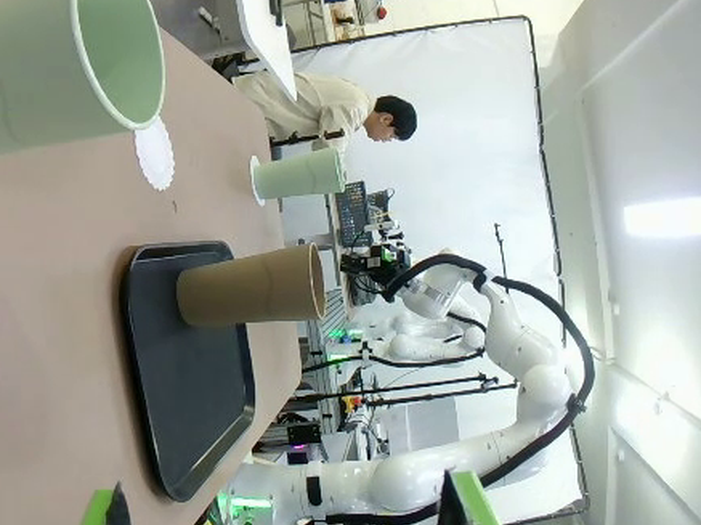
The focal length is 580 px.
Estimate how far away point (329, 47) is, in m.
3.421
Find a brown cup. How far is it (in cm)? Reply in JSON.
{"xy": [276, 284], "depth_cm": 60.2}
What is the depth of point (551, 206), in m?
3.594
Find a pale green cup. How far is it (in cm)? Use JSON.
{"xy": [58, 60], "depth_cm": 19.7}
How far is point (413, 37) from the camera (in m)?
3.359
